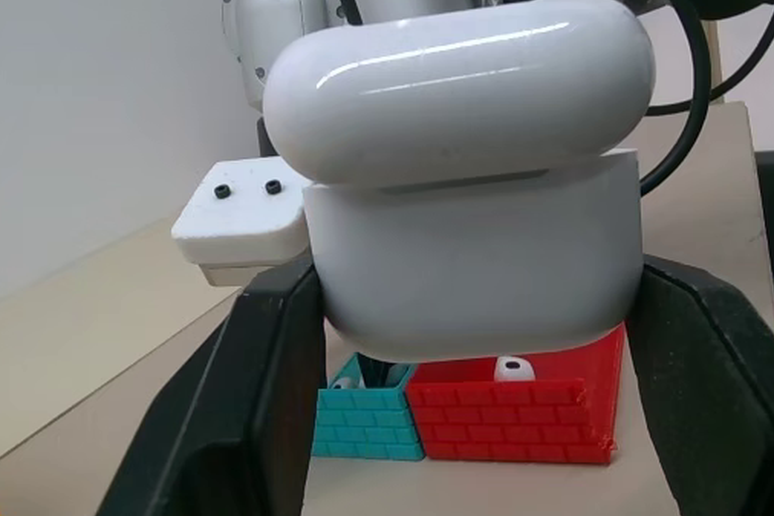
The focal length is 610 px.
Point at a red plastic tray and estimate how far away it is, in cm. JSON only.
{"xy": [556, 417], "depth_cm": 21.0}
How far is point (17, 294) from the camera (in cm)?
65.7
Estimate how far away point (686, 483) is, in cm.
7.6
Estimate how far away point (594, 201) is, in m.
0.084
